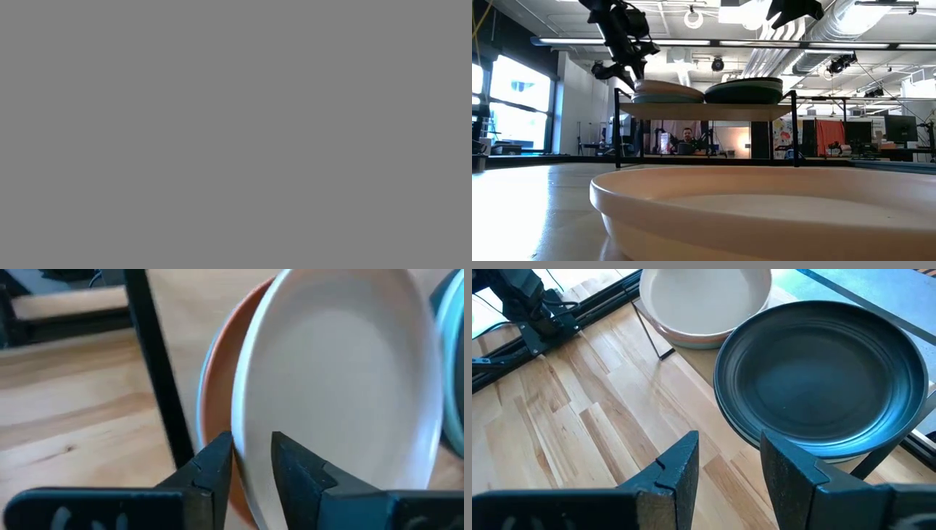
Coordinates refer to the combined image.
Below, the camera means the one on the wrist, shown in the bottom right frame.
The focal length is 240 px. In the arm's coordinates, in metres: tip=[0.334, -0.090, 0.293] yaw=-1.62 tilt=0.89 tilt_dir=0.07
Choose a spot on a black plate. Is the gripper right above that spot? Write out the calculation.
Black plate: pixel (820, 378)
Spot straight below the gripper: (743, 507)
Error right in the picture: about 0.093 m
Error up in the picture: about 0.110 m
Picture right, in the arm's axes = (cos(yaw), sin(yaw)) = (cos(-1.62), sin(-1.62)) = (-0.049, -0.999)
Picture up, in the arm's axes = (-sin(yaw), cos(yaw)) = (0.999, -0.049)
Move = error right * picture right + error up * picture up = 0.093 * (-0.049, -0.999) + 0.110 * (0.999, -0.049) = (0.105, -0.098) m
New position = tip + move = (0.334, -0.090) + (0.105, -0.098) = (0.439, -0.188) m
Distance to move = sqrt(0.105^2 + (-0.098)^2) = 0.144 m
Lined up (within 0.02 m)? 0.144 >= 0.02, so no
